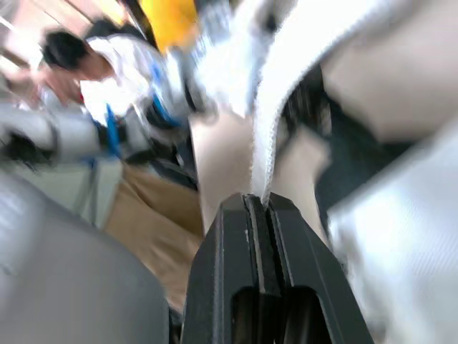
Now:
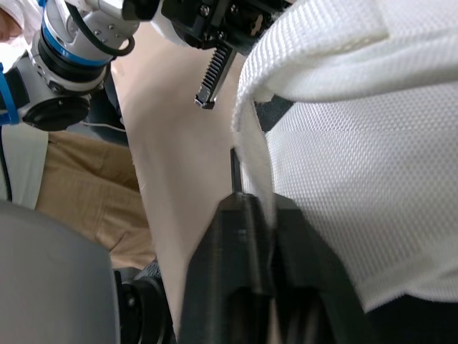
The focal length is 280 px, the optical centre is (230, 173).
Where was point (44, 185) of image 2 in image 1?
[110, 210]
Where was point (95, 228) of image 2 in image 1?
[143, 257]
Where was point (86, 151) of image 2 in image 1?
[149, 186]
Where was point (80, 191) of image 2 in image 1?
[137, 221]
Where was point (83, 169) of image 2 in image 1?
[143, 201]
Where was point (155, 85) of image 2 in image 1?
[226, 149]
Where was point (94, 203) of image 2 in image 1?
[146, 234]
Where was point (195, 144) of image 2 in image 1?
hidden
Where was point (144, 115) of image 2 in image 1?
[213, 172]
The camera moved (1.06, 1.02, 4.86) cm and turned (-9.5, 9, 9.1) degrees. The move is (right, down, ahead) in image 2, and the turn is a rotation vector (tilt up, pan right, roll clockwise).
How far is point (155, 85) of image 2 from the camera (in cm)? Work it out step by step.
In image 1: (226, 149)
Lens distortion: small
With the camera's turn undone = (226, 149) rotated by (9.5, -9, -9.1) degrees = (173, 105)
Parallax in y = 105 − 85 = 20 px
Pixels from centre = 105 − 173 = -68 px
Depth = (focal length × move down − pixels from centre × move ahead) / parallax = (280 × 1.02 − (-68) × 4.86) / 20 = (285.6 − (-330.48)) / 20 = 616.08 / 20 = 30.8 cm
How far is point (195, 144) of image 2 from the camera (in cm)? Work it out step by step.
In image 1: hidden, so can't triangulate
Depth by eye ≈ 23.1 cm
